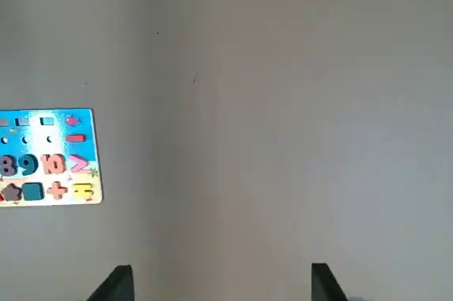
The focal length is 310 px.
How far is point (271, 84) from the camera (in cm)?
54.4
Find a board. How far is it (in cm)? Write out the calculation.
Position in the image: (43, 159)
Edge pixels: (42, 110), (45, 205)
Size in pixels = sqrt((45 - 42)**2 + (205 - 110)**2) = 95 px
Actual size ~ 17.9 cm
Distance from the camera = focal length * actual size / size in pixels = 310 * 17.9 / 95 = 58.4 cm
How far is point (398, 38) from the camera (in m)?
0.530
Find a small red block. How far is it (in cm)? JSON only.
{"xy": [73, 138], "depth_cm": 55.2}
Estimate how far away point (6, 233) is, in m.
0.589
